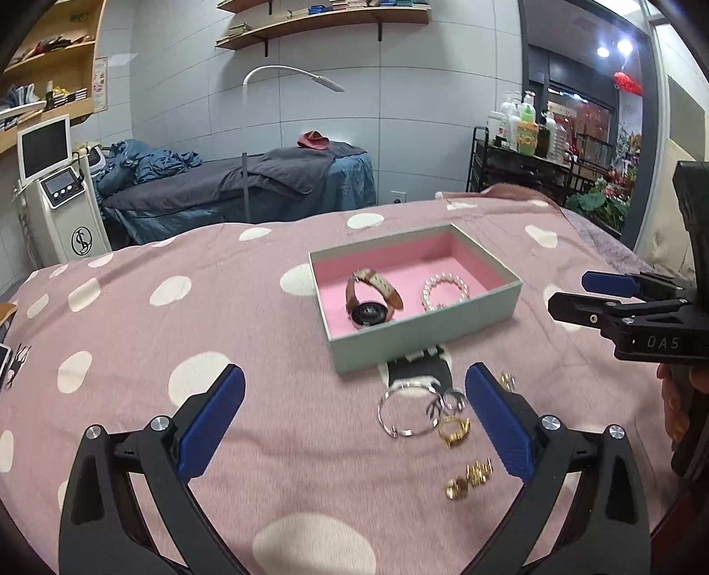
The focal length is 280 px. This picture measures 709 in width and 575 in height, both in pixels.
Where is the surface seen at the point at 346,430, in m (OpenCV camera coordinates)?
(-0.006, 0.108, 0.187)

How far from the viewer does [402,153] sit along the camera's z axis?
51.74 inches

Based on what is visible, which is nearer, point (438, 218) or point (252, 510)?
point (252, 510)

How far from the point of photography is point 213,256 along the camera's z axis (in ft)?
1.332

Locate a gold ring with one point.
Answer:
[454, 430]

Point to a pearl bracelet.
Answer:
(446, 293)

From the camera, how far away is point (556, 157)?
71.6 centimetres

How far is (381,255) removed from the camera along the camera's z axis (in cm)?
35.5

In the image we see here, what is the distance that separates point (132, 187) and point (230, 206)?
39.82 inches

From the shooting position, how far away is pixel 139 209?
1073 millimetres

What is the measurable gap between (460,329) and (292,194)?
768 millimetres

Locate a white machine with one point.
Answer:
(55,190)

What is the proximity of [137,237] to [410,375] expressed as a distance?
5.209 feet

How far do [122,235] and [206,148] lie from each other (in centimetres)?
86.2

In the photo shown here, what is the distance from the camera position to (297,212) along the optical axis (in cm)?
90.7

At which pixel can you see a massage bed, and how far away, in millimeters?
(287, 173), 829 millimeters

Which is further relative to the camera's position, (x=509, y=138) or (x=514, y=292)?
(x=509, y=138)

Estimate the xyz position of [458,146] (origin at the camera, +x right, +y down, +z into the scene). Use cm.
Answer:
(53.3, -72.1, 120.2)

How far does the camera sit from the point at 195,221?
987 millimetres

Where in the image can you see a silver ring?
(455, 399)

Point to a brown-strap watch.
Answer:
(370, 297)

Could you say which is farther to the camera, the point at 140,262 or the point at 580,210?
the point at 580,210

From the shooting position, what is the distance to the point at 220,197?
2.957 ft
